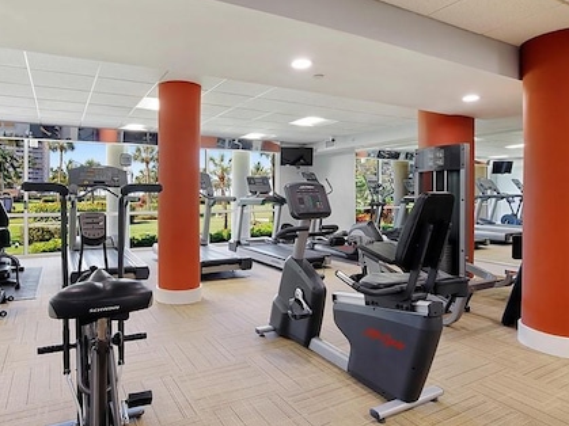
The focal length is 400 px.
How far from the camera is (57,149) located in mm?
7883

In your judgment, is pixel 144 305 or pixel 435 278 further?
pixel 435 278

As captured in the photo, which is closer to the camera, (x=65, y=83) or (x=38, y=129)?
(x=65, y=83)

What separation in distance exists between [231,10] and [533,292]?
3388 mm

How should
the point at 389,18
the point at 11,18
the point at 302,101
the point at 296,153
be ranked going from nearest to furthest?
the point at 11,18, the point at 389,18, the point at 302,101, the point at 296,153

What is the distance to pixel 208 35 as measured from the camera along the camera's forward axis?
280 cm

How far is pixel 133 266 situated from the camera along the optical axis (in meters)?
5.58

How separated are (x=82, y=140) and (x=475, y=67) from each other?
7065mm

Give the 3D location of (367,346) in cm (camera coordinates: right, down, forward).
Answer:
(54, 89, 275)

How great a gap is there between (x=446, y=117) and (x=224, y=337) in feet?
14.4

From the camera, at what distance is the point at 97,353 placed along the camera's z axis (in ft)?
5.38

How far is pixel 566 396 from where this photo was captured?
283 centimetres

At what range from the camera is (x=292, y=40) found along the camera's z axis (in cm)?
290

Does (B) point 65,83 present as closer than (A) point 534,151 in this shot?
No

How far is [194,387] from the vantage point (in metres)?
2.70

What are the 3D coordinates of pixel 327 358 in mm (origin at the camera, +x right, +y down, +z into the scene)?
(317, 1115, 3131)

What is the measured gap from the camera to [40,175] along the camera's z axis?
781 centimetres

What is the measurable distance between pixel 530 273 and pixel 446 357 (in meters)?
1.09

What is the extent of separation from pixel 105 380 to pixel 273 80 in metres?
3.15

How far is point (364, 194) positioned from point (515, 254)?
6877mm

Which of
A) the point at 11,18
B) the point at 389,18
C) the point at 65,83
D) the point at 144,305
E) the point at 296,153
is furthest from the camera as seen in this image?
the point at 296,153

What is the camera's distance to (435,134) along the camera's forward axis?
5904 mm

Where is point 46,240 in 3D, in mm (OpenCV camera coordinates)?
(-5095, 593, 8020)
